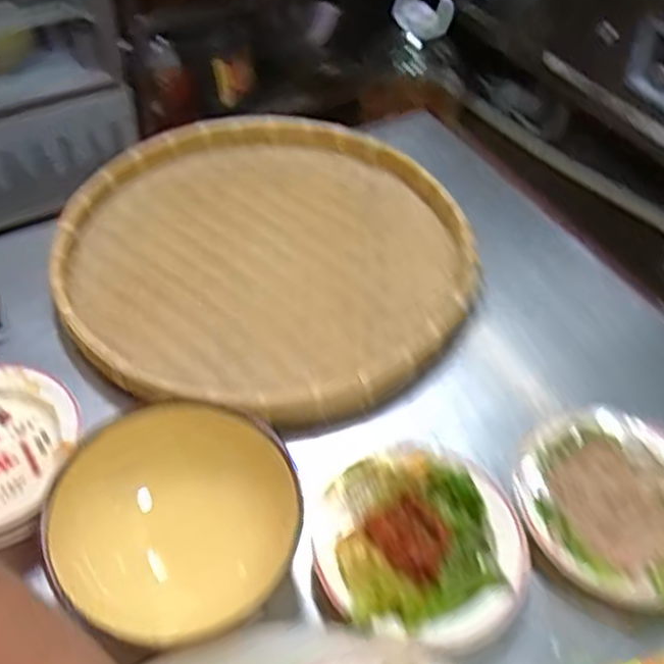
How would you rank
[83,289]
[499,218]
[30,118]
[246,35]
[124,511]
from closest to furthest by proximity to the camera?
[124,511], [83,289], [499,218], [30,118], [246,35]

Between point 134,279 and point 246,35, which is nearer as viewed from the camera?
point 134,279

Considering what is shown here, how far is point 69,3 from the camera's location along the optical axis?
56.01 inches

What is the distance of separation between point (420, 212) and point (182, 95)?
3.886 ft

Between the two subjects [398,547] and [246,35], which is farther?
[246,35]

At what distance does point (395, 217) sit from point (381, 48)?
40.14 inches

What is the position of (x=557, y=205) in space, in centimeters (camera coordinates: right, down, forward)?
(52.8, -30.1, 183.0)

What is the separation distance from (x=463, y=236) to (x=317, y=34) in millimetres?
1312

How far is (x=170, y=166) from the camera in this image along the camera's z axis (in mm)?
862

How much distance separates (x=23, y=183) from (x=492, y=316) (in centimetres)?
114.5

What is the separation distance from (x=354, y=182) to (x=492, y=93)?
52.54 inches

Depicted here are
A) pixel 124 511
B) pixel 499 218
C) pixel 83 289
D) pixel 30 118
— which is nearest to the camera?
pixel 124 511

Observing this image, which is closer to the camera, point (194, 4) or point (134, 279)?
point (134, 279)

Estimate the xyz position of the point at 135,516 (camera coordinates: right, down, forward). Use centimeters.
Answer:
(-14.2, 13.2, 54.8)

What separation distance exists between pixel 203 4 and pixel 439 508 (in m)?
1.355

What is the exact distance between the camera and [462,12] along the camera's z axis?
5.787 feet

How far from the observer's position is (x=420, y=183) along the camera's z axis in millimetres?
827

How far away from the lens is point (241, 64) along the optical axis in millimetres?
1779

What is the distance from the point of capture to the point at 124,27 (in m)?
1.607

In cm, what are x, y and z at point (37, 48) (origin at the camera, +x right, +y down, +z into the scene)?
(-59.9, -57.6, 146.2)

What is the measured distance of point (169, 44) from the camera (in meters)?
1.678

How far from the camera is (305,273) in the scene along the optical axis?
0.782 m

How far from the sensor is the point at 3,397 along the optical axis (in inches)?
24.89
